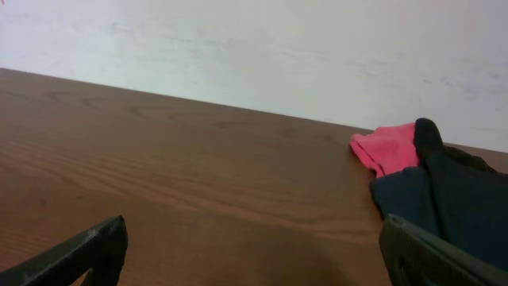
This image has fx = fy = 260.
forward gap from the jaw tips along the gripper's axis to the navy garment at 447,194: 8 inches
sideways move to the navy garment at 447,194: right: 10 inches
